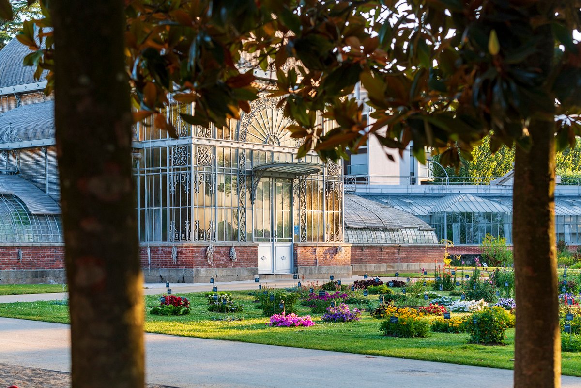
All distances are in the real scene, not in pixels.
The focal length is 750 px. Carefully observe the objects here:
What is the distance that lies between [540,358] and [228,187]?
2437cm

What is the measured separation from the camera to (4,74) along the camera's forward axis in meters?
33.1

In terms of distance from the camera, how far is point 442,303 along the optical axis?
1727 cm

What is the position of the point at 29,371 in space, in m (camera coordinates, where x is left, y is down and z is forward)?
(2.79, 1.90, 7.97)

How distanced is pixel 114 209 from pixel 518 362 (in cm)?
254

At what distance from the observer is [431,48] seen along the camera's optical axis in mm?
4375

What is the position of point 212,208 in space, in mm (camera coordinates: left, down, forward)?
(2869, 527, 27516)

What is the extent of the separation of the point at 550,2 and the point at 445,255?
970 inches

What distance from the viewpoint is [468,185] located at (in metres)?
54.5

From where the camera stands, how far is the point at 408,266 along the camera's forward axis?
125 ft

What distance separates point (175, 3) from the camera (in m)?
4.48

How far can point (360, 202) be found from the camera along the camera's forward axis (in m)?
41.2

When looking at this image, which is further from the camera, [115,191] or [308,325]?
[308,325]

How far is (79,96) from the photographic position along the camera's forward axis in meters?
2.48

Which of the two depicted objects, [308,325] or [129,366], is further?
[308,325]

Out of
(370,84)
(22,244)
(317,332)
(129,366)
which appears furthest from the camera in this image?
(22,244)

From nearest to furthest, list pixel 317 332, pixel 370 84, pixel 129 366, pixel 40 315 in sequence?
1. pixel 129 366
2. pixel 370 84
3. pixel 317 332
4. pixel 40 315

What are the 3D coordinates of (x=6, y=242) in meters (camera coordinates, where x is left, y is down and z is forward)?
(9.68, 1.66, 25.36)

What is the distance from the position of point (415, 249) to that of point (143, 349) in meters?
36.9

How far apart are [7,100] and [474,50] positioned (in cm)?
3287

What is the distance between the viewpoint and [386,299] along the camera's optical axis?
56.4ft

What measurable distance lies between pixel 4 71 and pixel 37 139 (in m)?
5.97

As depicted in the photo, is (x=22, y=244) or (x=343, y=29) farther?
(x=22, y=244)
